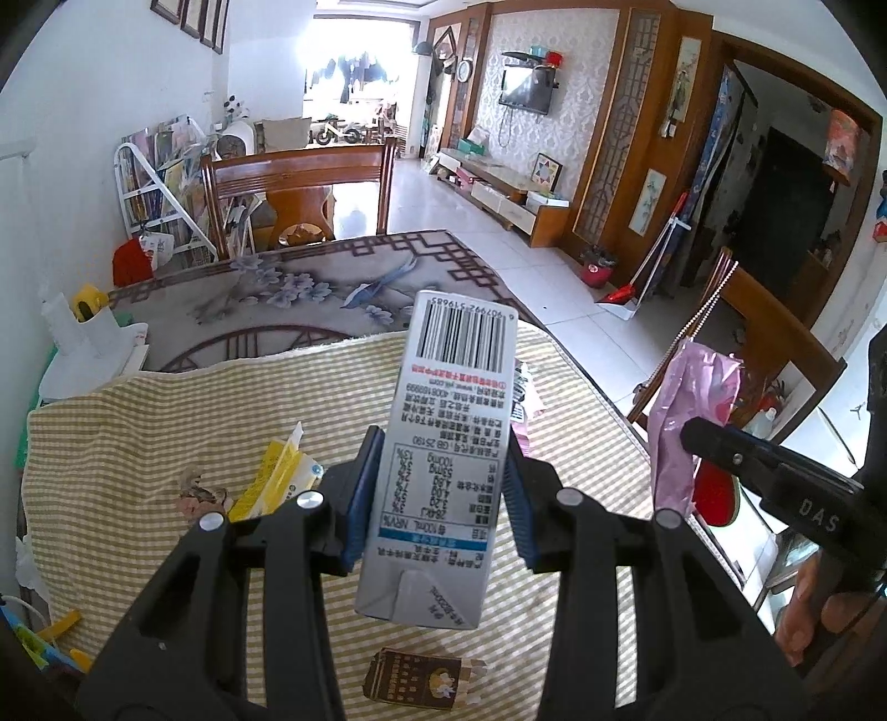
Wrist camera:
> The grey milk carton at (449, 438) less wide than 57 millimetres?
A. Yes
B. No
A. Yes
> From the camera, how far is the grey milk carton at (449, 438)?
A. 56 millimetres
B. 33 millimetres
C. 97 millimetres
C. 97 millimetres
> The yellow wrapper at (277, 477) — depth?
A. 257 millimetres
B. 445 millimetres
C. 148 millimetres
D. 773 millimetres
A. 257 millimetres
